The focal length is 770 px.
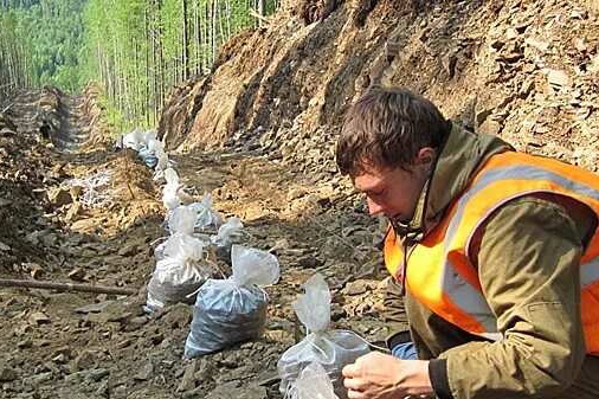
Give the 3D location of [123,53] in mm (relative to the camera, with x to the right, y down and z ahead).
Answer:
(-11831, -9797, 51080)

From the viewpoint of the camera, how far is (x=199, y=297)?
466 cm

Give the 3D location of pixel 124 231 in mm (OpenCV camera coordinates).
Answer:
(-2076, 379, 9031)

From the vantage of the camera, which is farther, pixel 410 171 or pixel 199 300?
pixel 199 300

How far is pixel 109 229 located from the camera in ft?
30.6

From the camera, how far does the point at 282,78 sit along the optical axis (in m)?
17.1

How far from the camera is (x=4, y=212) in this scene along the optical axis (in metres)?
8.41

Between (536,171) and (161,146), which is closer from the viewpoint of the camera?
(536,171)

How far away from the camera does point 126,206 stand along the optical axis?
10.2 metres

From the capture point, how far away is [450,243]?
2.10m

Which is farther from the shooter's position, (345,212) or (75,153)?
(75,153)

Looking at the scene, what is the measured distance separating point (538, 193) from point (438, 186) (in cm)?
28

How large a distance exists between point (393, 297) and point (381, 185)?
0.97 metres

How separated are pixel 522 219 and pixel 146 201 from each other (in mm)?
8785

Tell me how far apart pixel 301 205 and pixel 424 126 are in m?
7.62

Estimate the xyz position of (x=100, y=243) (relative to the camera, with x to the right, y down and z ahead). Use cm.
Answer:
(-230, 50, 875)

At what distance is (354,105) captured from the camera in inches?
87.4

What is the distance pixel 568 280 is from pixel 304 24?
17545 mm

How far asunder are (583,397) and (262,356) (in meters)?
2.48

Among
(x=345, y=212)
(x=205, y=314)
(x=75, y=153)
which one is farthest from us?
(x=75, y=153)

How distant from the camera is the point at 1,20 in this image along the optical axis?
78123 mm

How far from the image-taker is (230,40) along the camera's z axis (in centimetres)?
2493

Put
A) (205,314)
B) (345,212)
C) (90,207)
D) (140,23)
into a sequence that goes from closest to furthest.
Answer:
(205,314), (345,212), (90,207), (140,23)
